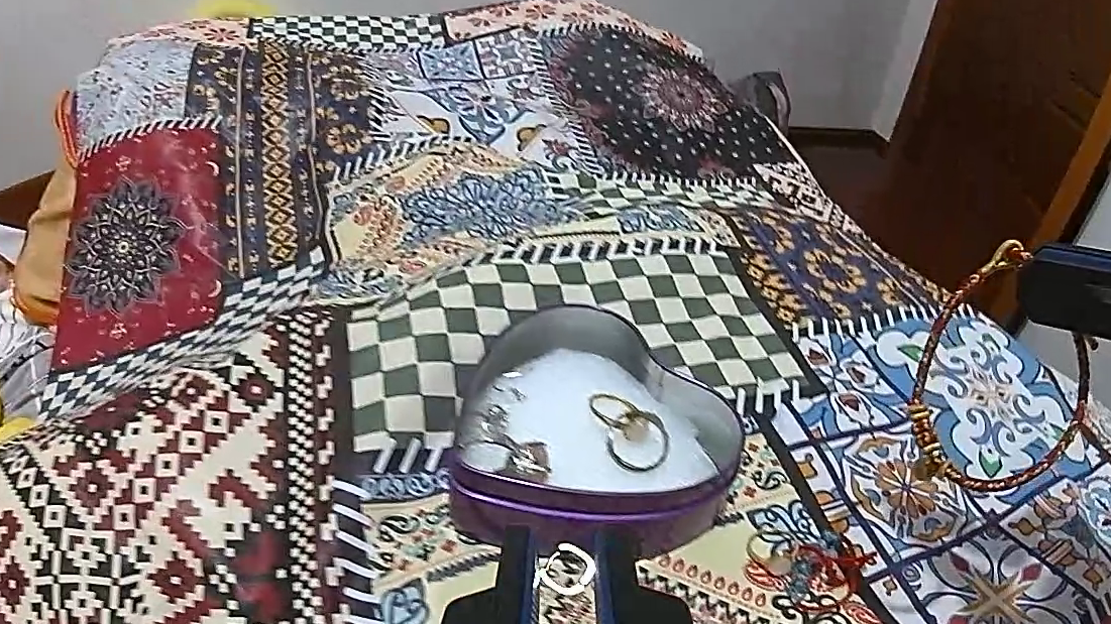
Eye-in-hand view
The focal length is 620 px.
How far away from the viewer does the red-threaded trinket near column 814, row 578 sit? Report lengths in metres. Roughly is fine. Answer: Roughly 0.20 m.
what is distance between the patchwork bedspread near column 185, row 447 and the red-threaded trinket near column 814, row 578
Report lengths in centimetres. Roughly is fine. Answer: ~24 cm
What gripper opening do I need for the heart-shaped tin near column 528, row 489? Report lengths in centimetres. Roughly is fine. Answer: Around 9 cm, I'd say.
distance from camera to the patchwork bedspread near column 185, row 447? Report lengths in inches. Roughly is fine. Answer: Estimated at 8 in.
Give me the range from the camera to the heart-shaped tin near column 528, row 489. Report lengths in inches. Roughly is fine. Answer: I'd estimate 7 in.
